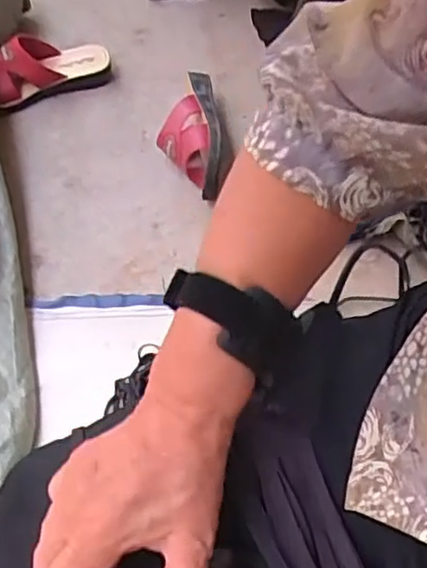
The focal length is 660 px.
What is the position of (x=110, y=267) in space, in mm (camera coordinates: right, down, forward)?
(-147, -23, 958)

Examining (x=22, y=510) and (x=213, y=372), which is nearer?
(x=213, y=372)

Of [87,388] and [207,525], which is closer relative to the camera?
[207,525]

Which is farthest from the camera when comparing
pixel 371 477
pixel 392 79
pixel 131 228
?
pixel 131 228

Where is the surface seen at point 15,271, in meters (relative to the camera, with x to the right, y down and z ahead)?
(-0.263, -0.016, 0.900)

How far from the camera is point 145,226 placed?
99.3cm

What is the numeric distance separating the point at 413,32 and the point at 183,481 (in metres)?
0.227

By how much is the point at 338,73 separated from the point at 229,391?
0.514 feet

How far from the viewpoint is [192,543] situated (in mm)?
306

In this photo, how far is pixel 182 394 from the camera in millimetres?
317

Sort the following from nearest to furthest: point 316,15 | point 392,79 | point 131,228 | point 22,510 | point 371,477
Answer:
point 392,79
point 316,15
point 371,477
point 22,510
point 131,228

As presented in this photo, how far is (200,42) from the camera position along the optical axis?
4.201 feet

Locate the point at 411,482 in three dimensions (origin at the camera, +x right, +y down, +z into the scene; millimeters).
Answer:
(106, 106, 340)

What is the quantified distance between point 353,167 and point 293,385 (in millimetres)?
124

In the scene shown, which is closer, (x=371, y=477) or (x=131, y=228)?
(x=371, y=477)

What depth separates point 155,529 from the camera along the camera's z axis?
30.3 centimetres

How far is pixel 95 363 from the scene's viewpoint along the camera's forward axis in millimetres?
849

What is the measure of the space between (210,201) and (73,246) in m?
0.210

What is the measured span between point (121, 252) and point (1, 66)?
382 millimetres

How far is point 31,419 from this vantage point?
791 mm

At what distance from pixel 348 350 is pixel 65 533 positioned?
18.6cm

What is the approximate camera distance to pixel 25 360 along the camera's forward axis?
85.0 centimetres

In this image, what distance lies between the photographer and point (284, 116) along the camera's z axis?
312 millimetres
